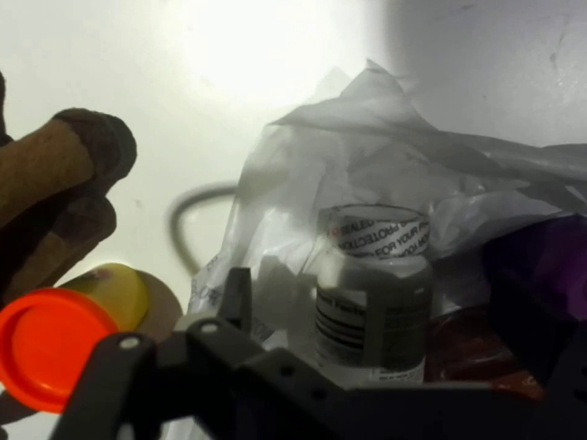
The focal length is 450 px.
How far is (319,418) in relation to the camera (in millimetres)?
78

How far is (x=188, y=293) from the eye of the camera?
0.729 ft

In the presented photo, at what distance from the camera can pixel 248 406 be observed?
3.68 inches

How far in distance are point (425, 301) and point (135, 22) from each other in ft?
0.55

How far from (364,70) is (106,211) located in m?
0.13

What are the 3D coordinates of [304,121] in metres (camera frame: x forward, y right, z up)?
(0.169, 0.004, 0.037)

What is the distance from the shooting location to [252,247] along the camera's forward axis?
7.05 inches

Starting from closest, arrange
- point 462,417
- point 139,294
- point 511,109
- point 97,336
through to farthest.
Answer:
point 462,417
point 97,336
point 511,109
point 139,294

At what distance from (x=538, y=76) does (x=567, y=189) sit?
0.05 meters

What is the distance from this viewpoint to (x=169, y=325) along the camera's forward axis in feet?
0.74

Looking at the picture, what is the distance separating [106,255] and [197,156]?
69 millimetres

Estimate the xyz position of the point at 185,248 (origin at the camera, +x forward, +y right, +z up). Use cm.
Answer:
(21.7, -5.2, -1.4)

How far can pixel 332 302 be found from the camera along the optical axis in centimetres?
17.4

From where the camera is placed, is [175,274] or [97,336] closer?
[97,336]

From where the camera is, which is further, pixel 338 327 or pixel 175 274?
pixel 175 274

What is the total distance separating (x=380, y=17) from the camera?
185 millimetres

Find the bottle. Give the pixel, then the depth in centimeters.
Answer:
[375,306], 16.5 centimeters

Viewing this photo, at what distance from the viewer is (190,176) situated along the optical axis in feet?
0.68

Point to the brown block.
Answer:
(469, 351)
